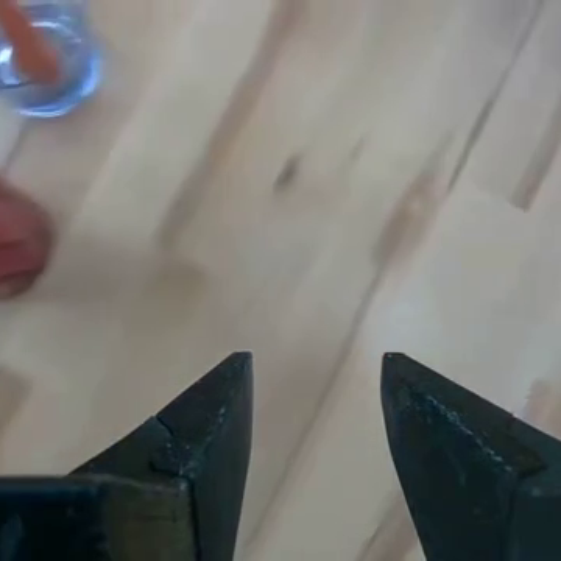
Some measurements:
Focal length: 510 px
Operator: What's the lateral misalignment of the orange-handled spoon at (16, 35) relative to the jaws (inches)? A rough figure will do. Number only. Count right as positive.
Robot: -5
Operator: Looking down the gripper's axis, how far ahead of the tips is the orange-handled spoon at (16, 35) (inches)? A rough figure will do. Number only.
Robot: 7
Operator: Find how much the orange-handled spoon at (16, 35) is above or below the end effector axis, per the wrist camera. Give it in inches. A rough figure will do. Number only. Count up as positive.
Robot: +3
